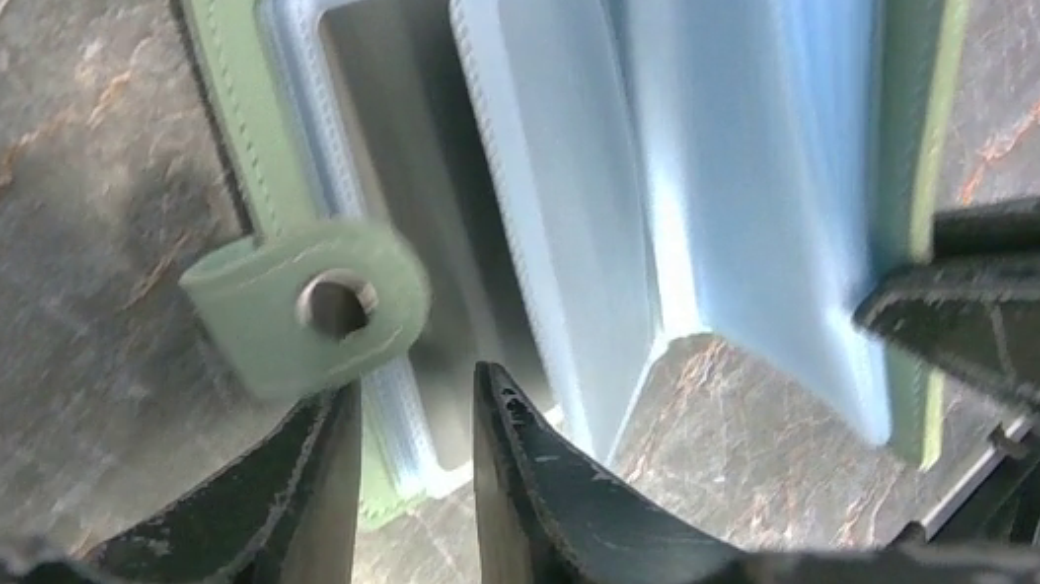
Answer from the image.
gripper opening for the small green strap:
3 centimeters
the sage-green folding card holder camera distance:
14 centimeters
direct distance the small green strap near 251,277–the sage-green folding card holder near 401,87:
4 centimeters
